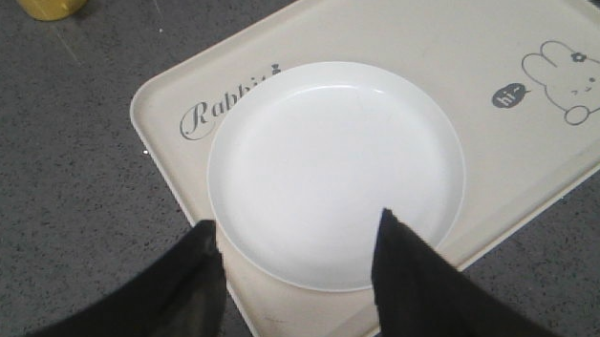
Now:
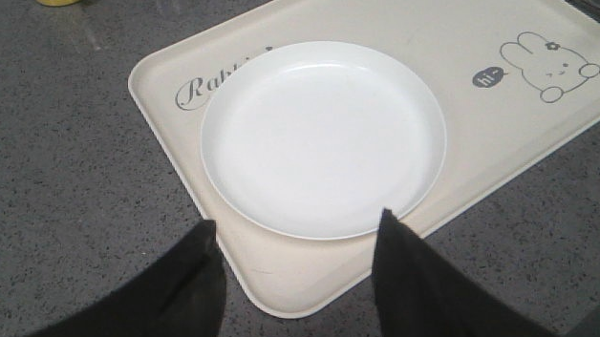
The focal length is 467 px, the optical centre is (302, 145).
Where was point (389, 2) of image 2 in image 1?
[401, 7]
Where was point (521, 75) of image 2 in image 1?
[544, 93]
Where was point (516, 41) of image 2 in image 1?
[539, 52]
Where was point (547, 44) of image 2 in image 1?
[573, 55]
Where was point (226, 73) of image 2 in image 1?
[232, 97]
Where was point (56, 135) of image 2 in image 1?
[60, 170]
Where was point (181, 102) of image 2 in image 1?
[185, 131]
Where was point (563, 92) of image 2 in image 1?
[589, 112]
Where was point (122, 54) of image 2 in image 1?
[122, 76]
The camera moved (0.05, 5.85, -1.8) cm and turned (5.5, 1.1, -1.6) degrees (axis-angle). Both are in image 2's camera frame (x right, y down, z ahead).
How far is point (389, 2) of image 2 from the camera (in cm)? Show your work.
In image 1: (401, 7)
Lens distortion: small
Corrected for the turn = (401, 7) rotated by (-5.5, -1.1, 1.6) degrees = (393, 58)
Parallax in y = 58 - 2 = 56 px
Pixels from centre = 58 - 145 = -87 px
Depth = (focal length * move down - pixels from centre * move ahead) / parallax = (467 * 5.85 - (-87) * (-1.8)) / 56 = (2731.95 - 156.6) / 56 = 2575.35 / 56 = 46.0 cm
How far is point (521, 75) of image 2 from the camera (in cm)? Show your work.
In image 1: (544, 93)
Lens distortion: small
Corrected for the turn = (544, 93) rotated by (-5.5, -1.1, 1.6) degrees = (532, 145)
Parallax in y = 145 - 75 = 70 px
Pixels from centre = 145 - 145 = 0 px
Depth = (focal length * move down - pixels from centre * move ahead) / parallax = (467 * 5.85 - 0 * (-1.8)) / 70 = (2731.95 - 0) / 70 = 2731.95 / 70 = 39.0 cm
